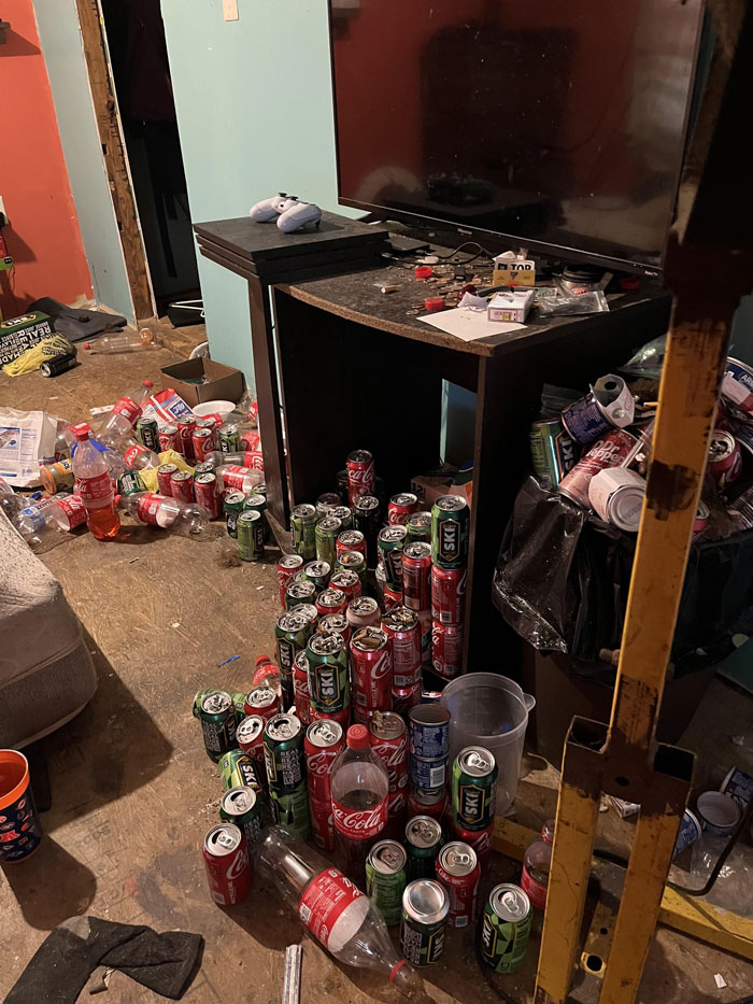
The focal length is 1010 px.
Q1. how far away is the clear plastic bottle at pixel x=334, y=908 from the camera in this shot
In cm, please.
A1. 130.3

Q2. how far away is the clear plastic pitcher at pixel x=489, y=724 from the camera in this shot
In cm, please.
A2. 158.4

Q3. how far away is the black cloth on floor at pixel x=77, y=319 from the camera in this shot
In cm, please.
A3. 364.7

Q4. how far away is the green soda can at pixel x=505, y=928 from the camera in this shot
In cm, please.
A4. 126.8

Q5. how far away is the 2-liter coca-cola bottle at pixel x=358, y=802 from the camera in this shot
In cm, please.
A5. 137.7

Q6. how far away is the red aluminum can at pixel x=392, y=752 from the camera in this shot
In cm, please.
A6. 137.1

